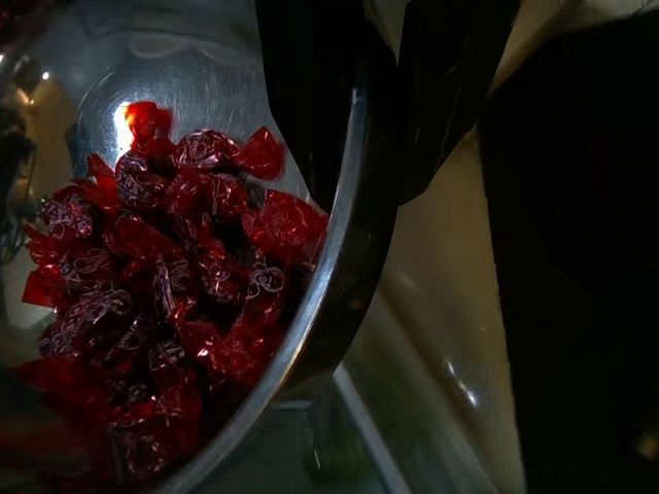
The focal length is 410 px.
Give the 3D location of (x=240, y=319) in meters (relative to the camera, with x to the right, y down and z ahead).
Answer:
(-0.026, 0.019, 0.118)

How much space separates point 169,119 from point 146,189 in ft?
0.105

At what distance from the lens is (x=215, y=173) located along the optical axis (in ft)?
0.443

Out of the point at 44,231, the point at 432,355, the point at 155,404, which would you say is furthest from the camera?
the point at 432,355

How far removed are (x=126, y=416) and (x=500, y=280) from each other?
2.079 feet

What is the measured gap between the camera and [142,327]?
0.134 metres

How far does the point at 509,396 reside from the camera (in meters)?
0.611

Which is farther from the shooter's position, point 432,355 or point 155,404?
point 432,355

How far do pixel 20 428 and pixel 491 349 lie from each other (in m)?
0.629

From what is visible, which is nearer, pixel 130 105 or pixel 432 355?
pixel 130 105

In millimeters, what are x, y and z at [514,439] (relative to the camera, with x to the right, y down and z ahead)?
(271, 274, 593)

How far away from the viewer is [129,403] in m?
0.128

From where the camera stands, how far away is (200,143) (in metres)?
0.140

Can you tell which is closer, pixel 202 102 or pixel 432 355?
pixel 202 102

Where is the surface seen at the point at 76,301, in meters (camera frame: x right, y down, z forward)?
(-0.092, 0.017, 0.146)

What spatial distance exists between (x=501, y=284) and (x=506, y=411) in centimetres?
19.4

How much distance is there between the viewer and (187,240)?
0.439 feet

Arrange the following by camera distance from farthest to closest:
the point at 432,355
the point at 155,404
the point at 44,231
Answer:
the point at 432,355
the point at 44,231
the point at 155,404

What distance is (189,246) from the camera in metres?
0.133

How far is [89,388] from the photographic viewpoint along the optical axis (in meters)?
0.132

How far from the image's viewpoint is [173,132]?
15.3 cm

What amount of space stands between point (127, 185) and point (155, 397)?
0.074 metres

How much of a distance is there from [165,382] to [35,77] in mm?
146
